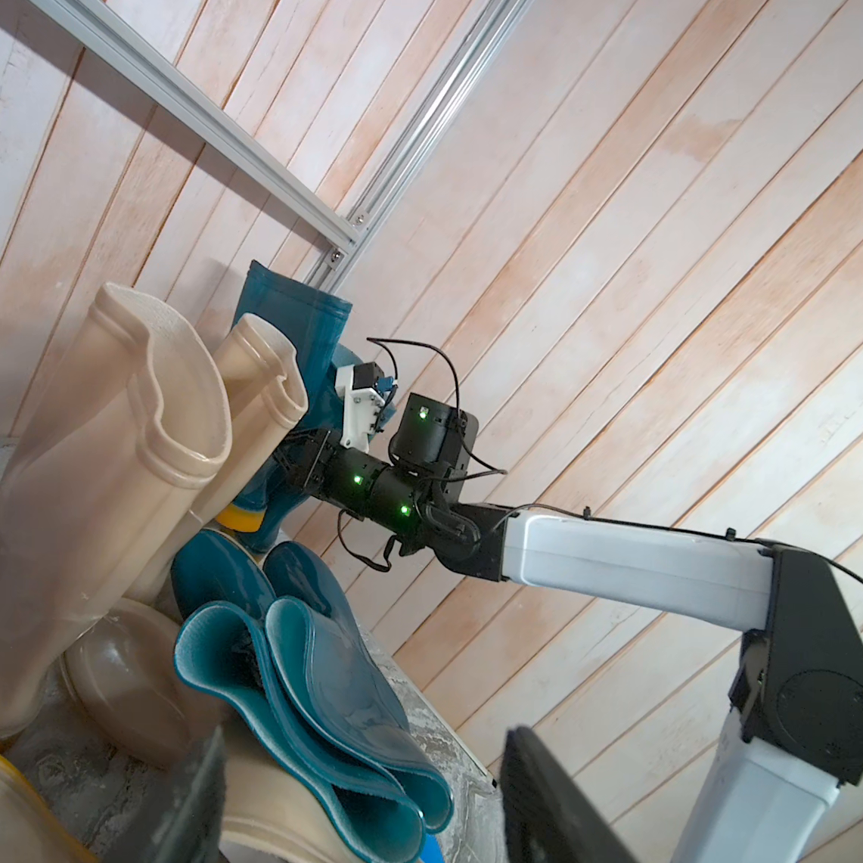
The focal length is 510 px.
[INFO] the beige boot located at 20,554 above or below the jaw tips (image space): above
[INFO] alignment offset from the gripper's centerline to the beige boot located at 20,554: left by 19.1 cm, down by 8.3 cm
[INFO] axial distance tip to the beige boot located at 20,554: 16.9 cm
